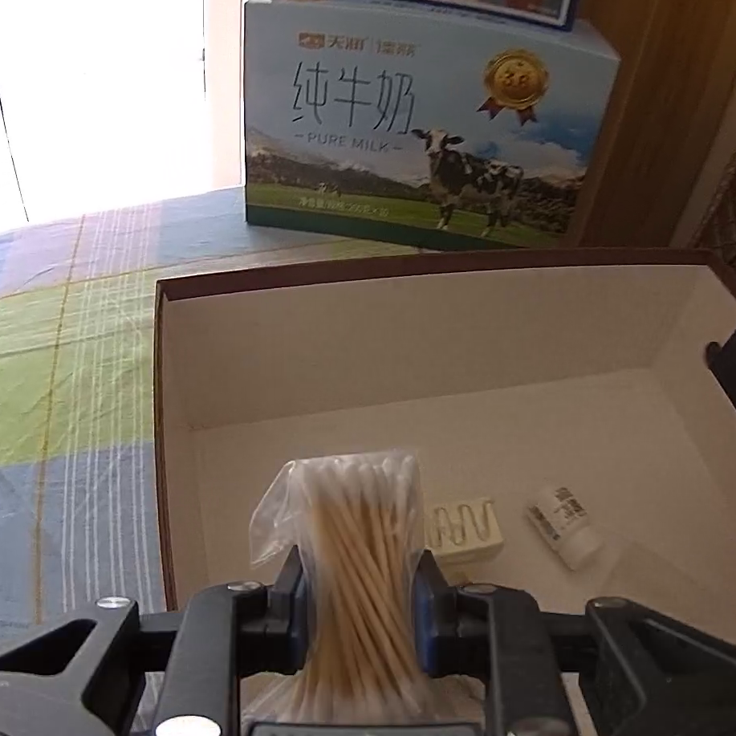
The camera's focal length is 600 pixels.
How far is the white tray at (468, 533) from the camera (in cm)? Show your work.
Actual span ≈ 3.2 cm
Opposite edges: (454, 502), (470, 563)
Apparent span = √((470 - 454)² + (563 - 502)²) = 63 px
Distance from the camera = focal length · actual span / apparent span = 600 · 3.2 / 63 = 30.5 cm
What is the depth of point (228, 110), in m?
1.448
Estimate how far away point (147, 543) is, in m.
0.315
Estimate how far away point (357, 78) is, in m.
0.394
